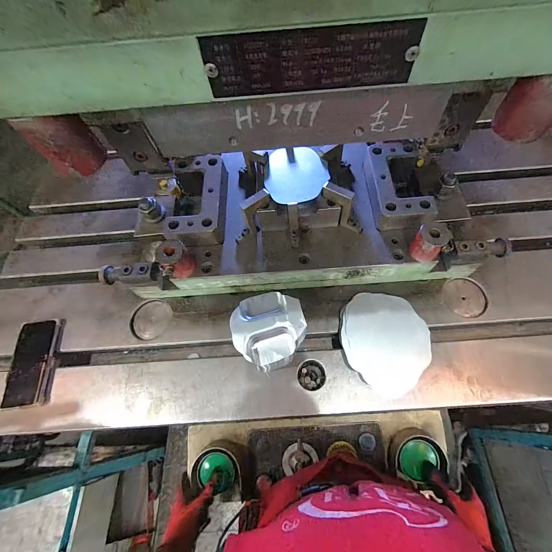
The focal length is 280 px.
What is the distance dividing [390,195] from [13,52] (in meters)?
0.49

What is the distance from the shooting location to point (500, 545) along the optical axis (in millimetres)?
974

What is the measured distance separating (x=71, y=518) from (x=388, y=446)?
827mm

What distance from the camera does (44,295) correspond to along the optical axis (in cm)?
62.7

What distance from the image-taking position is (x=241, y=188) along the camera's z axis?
59.9 centimetres

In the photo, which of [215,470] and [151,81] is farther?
[215,470]

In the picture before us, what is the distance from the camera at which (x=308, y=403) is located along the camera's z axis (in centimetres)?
49.7

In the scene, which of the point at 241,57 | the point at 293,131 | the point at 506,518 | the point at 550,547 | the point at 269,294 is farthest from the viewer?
the point at 506,518

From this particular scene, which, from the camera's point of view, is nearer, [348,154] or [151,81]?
[151,81]

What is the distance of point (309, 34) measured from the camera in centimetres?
17.9

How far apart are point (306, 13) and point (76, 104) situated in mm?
183

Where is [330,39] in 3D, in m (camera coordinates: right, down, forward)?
(0.037, -0.157, 0.181)

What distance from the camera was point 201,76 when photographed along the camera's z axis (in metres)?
0.20

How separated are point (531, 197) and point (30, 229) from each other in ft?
3.81

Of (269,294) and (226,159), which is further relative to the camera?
(226,159)

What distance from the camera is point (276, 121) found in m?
0.27

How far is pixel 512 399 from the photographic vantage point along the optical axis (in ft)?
1.49

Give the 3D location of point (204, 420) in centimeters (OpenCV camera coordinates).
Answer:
(-12.5, 25.7, 50.6)

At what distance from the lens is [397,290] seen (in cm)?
55.7

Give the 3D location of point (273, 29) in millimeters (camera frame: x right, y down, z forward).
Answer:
(-1, -156, 176)

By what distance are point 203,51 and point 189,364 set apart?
1.615 ft

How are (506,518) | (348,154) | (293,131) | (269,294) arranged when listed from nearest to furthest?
(293,131) → (269,294) → (348,154) → (506,518)

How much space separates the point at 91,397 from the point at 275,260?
42.5 centimetres
